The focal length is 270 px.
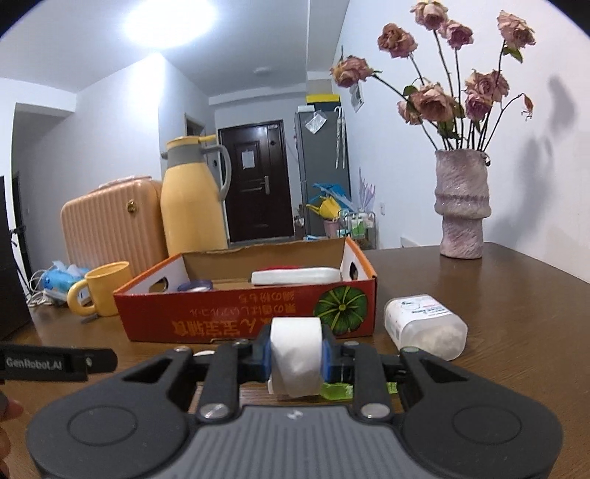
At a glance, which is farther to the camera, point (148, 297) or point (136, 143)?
point (136, 143)

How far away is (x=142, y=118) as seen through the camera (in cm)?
233.9

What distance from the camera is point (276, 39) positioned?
2401 millimetres

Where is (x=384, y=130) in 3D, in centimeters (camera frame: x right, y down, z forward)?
(57.8, -89.3, 157.5)

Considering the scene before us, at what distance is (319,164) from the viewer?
2.962 m

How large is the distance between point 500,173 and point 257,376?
2.718ft

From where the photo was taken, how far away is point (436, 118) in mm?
371

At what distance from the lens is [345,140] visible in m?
2.866

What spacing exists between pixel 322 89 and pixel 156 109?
2220 millimetres

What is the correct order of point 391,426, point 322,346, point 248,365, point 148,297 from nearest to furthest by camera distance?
1. point 391,426
2. point 248,365
3. point 322,346
4. point 148,297

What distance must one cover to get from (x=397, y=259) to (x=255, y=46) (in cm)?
334.8

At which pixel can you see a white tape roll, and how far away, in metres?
(295, 339), 0.120 metres

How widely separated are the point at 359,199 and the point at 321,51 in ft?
6.413

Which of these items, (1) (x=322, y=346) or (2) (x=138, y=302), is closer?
(1) (x=322, y=346)

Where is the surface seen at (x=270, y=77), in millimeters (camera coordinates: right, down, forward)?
(-399, -2972, 3572)

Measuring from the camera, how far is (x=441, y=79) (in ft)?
2.501

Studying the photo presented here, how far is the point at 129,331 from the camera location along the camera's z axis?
0.318 metres

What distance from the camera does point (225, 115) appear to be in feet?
14.195

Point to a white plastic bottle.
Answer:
(423, 328)

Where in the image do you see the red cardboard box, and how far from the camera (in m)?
(221,321), 0.302 m
